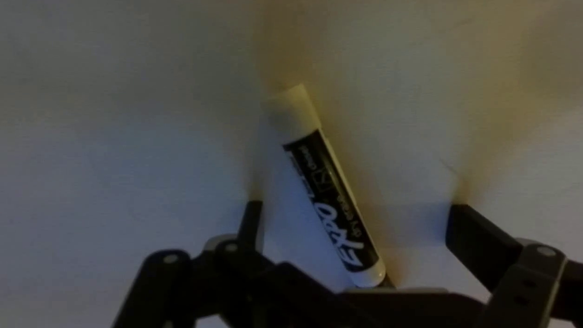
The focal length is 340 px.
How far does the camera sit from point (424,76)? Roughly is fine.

about 139 millimetres

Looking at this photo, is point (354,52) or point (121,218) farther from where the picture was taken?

point (121,218)

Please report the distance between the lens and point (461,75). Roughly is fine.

about 139 millimetres

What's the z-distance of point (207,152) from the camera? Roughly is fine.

about 152 millimetres

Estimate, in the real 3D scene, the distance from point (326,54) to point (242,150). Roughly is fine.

about 54 millimetres

